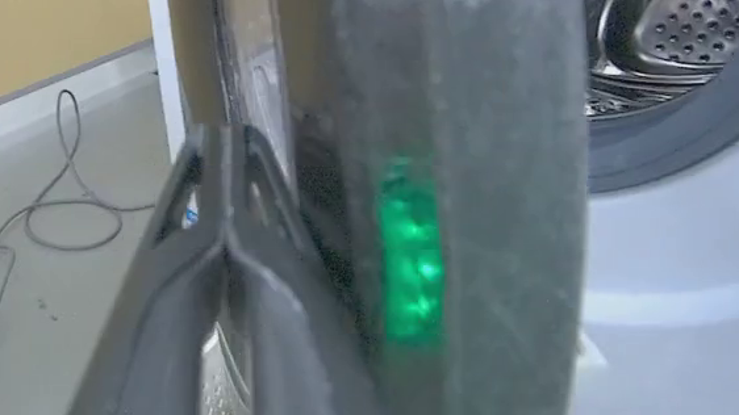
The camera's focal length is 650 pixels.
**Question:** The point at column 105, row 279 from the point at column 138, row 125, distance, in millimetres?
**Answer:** ~400 millimetres

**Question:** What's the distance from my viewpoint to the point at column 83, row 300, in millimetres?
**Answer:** ~785 millimetres

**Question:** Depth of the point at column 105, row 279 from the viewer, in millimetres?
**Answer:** ~819 millimetres

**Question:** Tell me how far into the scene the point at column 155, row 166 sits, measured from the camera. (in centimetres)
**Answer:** ~103.1 centimetres

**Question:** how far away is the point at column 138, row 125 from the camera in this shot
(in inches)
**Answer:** ~44.3 inches

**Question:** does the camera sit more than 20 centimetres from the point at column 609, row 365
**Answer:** yes

